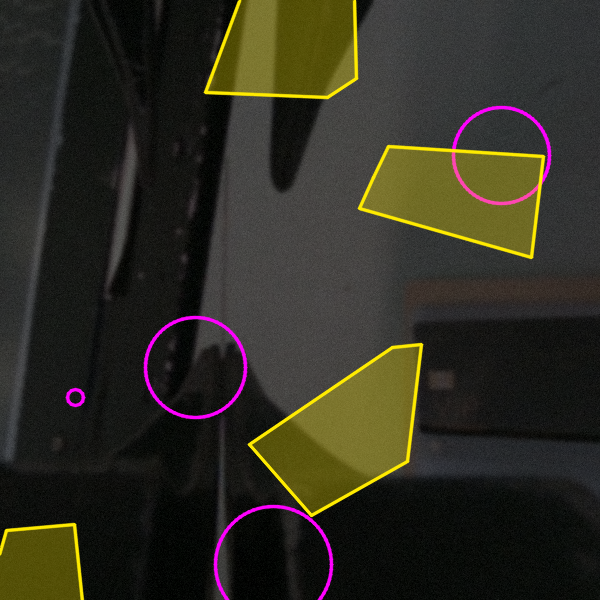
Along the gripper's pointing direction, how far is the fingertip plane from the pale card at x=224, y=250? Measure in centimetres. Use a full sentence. The approach depth from the fingertips to the pale card at x=224, y=250 is about 14.6 centimetres.
